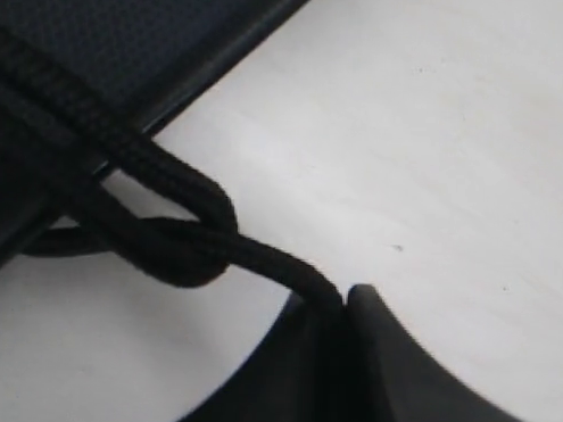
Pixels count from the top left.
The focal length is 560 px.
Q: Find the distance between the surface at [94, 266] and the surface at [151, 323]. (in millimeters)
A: 24
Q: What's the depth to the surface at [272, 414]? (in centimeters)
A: 7.0
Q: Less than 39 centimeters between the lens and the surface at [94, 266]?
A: Yes
